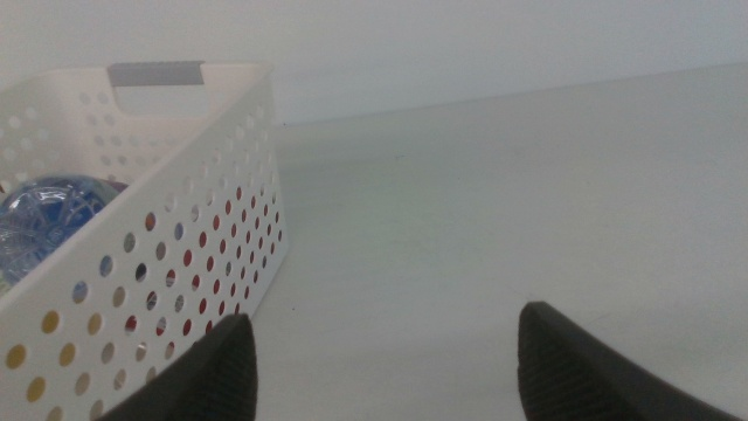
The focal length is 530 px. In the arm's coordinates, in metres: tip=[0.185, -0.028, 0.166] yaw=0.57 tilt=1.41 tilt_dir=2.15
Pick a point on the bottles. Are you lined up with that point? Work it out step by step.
Bottles: at (53, 222)
Where the gripper would land if it went straight down: below the picture
Offset right in the picture ≈ -0.182 m
Offset up in the picture ≈ 0.159 m
Picture right, in the arm's axes = (cos(yaw), sin(yaw)) = (cos(0.57), sin(0.57)) = (0.842, 0.540)
Picture up, in the arm's axes = (-sin(yaw), cos(yaw)) = (-0.540, 0.842)
Move = offset right · picture right + offset up · picture up = -0.182 · (0.842, 0.540) + 0.159 · (-0.540, 0.842) = (-0.239, 0.036) m
Goal = tip + move = (0.185, -0.028) + (-0.239, 0.036) = (-0.054, 0.008) m
Length of the move = √((-0.239)² + 0.036²) = 0.242 m
Lined up (within 0.02 m)? 0.242 ≥ 0.02, so no
